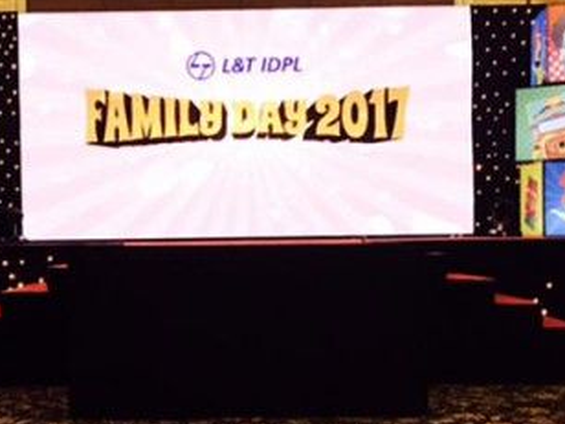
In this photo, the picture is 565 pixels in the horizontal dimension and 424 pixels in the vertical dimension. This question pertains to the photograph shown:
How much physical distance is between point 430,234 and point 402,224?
0.78 feet

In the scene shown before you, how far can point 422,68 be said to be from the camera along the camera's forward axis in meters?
7.68

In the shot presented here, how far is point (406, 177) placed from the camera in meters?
7.71

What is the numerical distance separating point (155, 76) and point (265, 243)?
4201mm

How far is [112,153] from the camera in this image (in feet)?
24.9

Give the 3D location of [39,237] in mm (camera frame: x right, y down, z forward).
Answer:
(-1997, 211, 7526)

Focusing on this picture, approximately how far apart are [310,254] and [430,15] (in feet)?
15.1

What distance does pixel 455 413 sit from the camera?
372 centimetres

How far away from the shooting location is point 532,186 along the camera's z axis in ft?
24.0

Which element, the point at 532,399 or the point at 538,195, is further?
the point at 538,195

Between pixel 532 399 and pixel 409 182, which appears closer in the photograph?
pixel 532 399

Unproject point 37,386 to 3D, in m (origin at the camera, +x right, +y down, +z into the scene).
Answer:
(-1.20, 0.85, 4.45)

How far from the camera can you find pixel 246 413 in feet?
12.0

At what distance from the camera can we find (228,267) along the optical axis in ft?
11.8

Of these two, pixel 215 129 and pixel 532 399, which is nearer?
pixel 532 399

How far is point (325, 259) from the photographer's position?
11.9 ft

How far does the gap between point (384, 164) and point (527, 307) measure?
10.7ft

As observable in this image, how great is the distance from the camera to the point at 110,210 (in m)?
7.62

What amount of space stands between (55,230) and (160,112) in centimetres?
129

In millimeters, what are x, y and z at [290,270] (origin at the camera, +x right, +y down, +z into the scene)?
(32, 231, 3613)

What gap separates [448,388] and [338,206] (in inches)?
136
